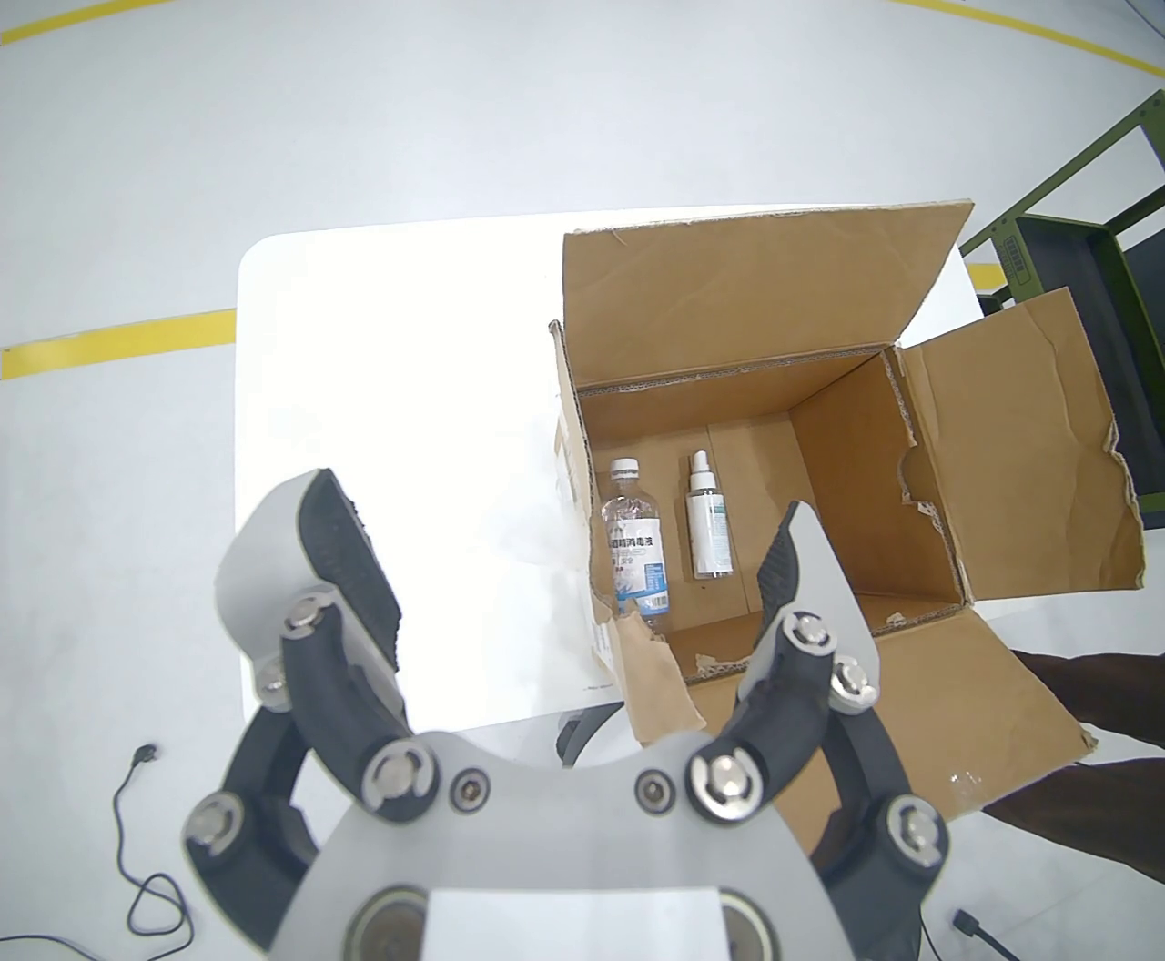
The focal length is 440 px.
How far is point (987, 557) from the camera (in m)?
0.334
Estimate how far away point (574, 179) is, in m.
1.302
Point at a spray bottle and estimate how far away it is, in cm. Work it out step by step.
Pixel: (708, 530)
Edges: (700, 450), (714, 578)
Span in the image = sqrt((714 - 700)^2 + (578 - 450)^2) = 129 px
Real span: about 14.0 cm
Distance = focal length * real span / span in the image = 440 * 14.0 / 129 = 47.8 cm
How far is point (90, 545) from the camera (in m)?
0.989
